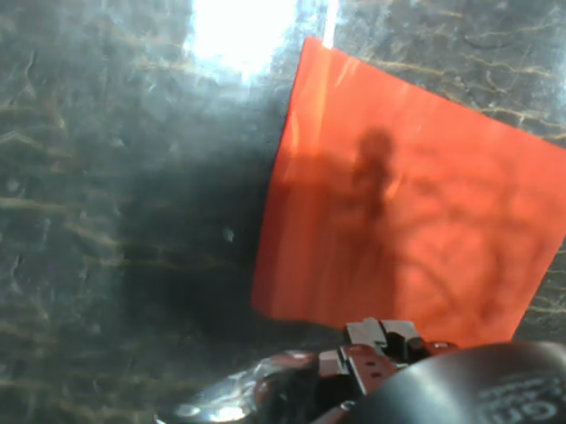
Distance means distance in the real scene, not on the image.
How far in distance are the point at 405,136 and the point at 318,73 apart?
82 mm

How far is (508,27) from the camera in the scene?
39.4 centimetres

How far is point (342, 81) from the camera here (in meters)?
0.394

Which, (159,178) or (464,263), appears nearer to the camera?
(159,178)

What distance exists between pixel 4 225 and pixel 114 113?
11.9 cm

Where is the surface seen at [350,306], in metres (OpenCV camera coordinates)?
(0.056, 0.078, 0.440)

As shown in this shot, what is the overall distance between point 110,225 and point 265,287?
0.130m

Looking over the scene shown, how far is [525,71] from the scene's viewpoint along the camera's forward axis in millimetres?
404

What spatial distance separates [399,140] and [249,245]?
142 millimetres

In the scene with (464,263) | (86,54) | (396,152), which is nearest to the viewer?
(86,54)

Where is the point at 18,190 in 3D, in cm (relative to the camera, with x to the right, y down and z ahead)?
(-19.4, -1.6, 39.4)

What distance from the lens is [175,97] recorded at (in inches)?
15.23

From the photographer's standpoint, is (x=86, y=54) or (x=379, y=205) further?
(x=379, y=205)

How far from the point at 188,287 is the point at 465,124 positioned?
0.251 meters

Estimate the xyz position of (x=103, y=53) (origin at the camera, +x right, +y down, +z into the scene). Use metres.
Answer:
(-0.125, -0.110, 0.375)

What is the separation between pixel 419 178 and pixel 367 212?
0.048 metres

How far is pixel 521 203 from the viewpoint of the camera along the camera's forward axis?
431 millimetres

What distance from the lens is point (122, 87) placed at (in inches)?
15.05

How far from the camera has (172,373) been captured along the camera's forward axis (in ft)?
1.445

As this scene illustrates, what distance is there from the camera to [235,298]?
16.91 inches

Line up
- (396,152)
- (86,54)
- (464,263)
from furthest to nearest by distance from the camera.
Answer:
(464,263) > (396,152) > (86,54)

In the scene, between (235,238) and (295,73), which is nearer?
(295,73)

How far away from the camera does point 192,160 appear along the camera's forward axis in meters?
0.400
